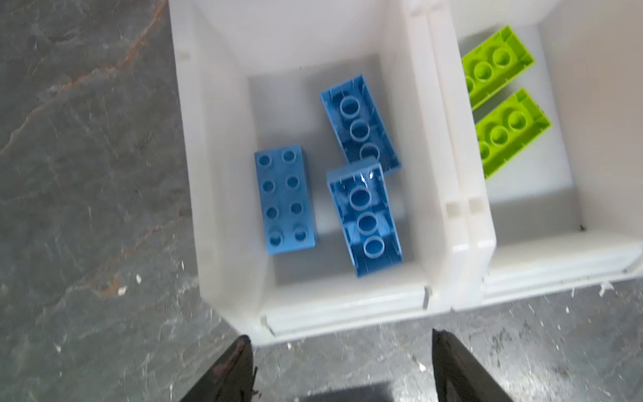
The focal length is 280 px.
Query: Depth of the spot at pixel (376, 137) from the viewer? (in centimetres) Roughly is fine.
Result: Its depth is about 18 centimetres.
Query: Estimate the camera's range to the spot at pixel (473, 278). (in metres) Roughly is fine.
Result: The camera is 0.14 metres from the spot at pixel (473, 278).
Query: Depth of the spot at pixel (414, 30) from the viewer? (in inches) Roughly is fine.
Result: Approximately 5 inches.
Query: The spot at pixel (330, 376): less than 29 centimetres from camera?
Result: yes
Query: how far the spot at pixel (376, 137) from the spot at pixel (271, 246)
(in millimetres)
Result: Roughly 95 millimetres in a straight line.
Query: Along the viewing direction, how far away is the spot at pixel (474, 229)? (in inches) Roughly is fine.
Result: The camera is 5 inches from the spot at pixel (474, 229).
